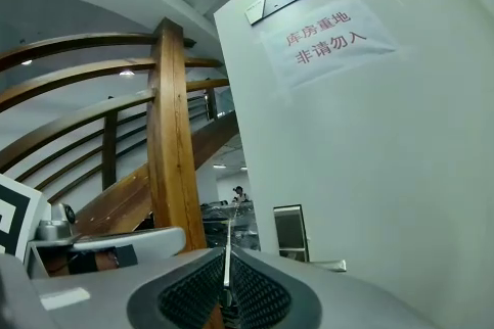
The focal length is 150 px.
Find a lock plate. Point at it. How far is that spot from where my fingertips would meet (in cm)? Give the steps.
Where the fingertips would meet: pixel (225, 247), depth ≈ 10.7 cm
Lock plate: pixel (289, 232), depth ≈ 34.8 cm
Forward = object depth − fingertip depth = 34.8 − 10.7 = 24.1 cm
Right of the fingertips ≈ 14.0 cm
Down from the fingertips ≈ 8.6 cm
Total distance = √(forward² + right² + down²) = √(24.1² + 14.0² + 8.6²) = 29.2 cm
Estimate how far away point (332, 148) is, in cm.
29.9
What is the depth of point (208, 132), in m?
1.042
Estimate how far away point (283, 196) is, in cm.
36.8
